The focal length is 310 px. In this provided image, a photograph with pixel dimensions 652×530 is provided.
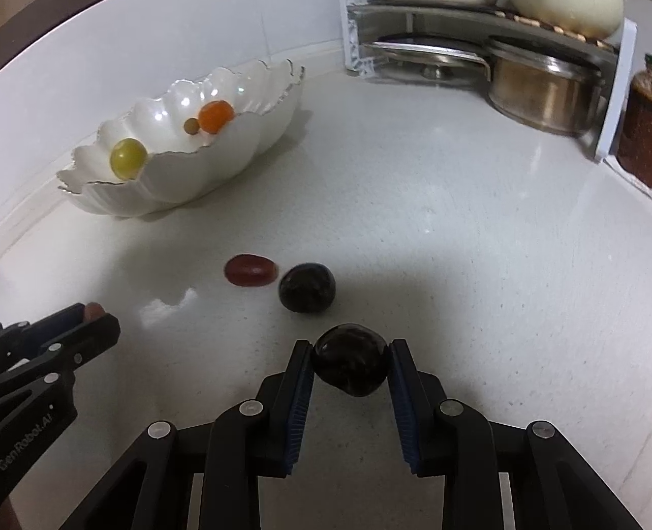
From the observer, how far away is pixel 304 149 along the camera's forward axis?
28.8 cm

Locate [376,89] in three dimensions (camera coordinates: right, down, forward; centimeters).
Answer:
(6.7, -24.7, 39.0)

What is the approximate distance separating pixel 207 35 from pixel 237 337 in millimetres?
426

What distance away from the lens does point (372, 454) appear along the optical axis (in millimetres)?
114

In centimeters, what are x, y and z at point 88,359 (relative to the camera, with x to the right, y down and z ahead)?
(-11.5, 4.5, 11.4)

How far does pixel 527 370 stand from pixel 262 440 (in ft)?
0.42

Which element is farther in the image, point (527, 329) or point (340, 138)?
point (340, 138)

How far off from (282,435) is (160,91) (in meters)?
0.47

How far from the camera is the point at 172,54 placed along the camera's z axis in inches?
12.97

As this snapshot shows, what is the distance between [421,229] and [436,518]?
16.5cm

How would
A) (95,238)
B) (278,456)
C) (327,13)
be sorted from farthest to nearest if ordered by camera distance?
(327,13), (95,238), (278,456)

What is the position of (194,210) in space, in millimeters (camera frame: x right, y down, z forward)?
(-112, -46, 248)

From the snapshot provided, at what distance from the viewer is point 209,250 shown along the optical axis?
0.21 meters

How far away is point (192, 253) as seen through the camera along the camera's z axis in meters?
0.21

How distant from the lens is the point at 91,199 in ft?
0.63

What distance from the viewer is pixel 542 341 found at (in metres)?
0.13

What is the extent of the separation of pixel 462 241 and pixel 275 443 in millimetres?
164

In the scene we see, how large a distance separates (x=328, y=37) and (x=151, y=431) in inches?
22.24

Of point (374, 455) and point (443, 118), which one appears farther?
point (443, 118)

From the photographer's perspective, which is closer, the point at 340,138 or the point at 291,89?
the point at 291,89

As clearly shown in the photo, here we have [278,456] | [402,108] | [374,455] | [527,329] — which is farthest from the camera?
[402,108]

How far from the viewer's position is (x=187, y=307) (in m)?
0.18

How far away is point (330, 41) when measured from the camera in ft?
1.44
